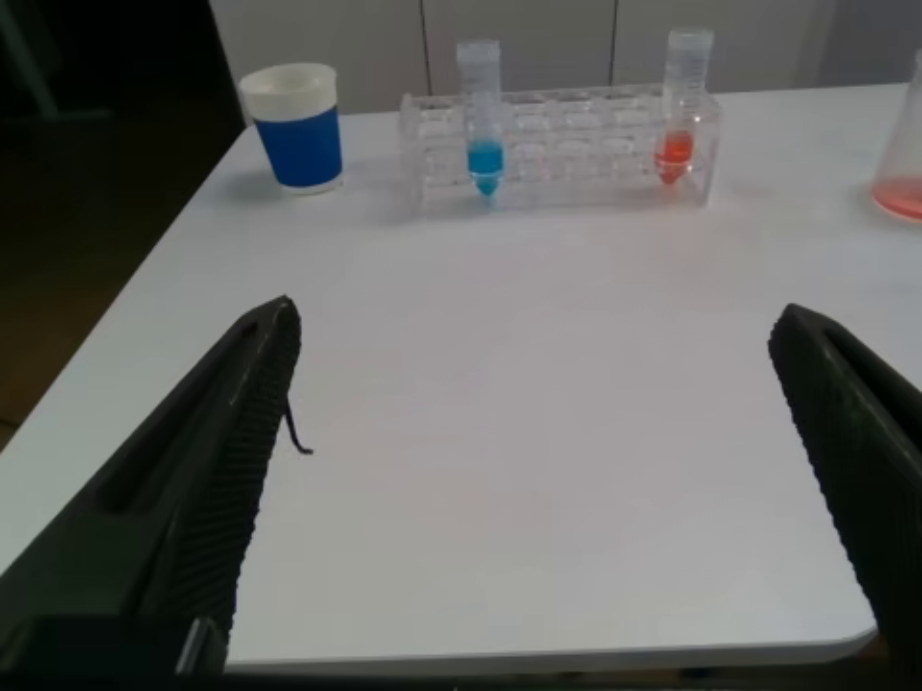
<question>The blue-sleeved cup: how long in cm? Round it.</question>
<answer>11 cm</answer>
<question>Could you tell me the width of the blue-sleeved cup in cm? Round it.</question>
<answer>6 cm</answer>
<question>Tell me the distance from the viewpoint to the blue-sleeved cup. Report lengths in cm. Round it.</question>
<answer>49 cm</answer>
